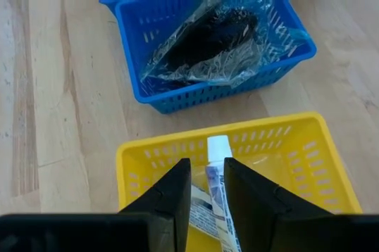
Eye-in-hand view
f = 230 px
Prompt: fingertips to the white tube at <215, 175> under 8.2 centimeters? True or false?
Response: True.

